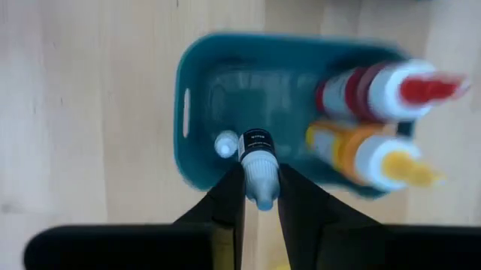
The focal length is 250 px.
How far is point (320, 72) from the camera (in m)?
0.20
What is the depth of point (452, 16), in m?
0.21
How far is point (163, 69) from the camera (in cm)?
21.0
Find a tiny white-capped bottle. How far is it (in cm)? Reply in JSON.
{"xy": [225, 144], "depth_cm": 17.5}
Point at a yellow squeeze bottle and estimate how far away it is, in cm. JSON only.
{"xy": [352, 154], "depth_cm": 14.0}
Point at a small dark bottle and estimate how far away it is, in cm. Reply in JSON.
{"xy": [256, 153], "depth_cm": 10.8}
